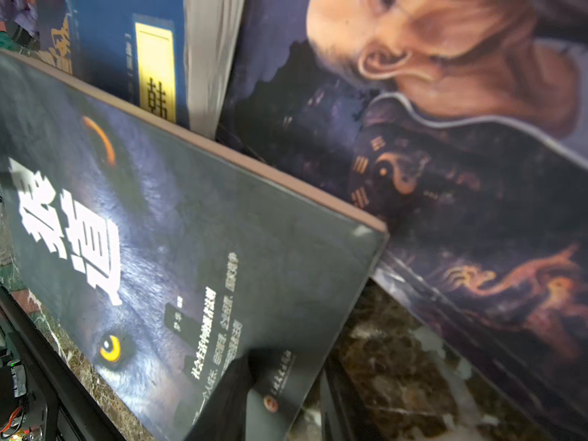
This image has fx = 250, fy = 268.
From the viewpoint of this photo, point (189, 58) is 9 cm away.
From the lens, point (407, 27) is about 7 cm away.
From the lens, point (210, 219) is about 8 cm away.
